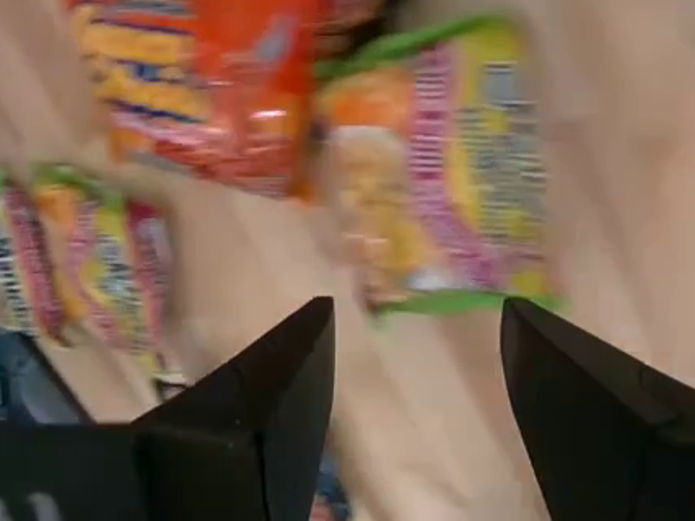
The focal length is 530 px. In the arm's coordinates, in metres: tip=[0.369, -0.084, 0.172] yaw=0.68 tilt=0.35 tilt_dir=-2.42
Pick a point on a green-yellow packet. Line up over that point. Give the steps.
Green-yellow packet: at (446, 163)
Spot straight below the gripper: (505, 160)
Error right in the picture ≈ -0.027 m
Error up in the picture ≈ -0.004 m
Picture right, in the arm's axes = (cos(yaw), sin(yaw)) = (cos(0.68), sin(0.68)) = (0.778, 0.629)
Picture up, in the arm's axes = (-sin(yaw), cos(yaw)) = (-0.629, 0.778)
Move = error right × picture right + error up × picture up = -0.027 × (0.778, 0.629) + (-0.004) × (-0.629, 0.778) = (-0.018, -0.020) m
Target = tip + move = (0.369, -0.084) + (-0.018, -0.020) = (0.351, -0.104) m
Length of the move = √((-0.018)² + (-0.020)²) = 0.027 m
Lined up before the move (within 0.02 m)? 0.027 ≥ 0.02, so no
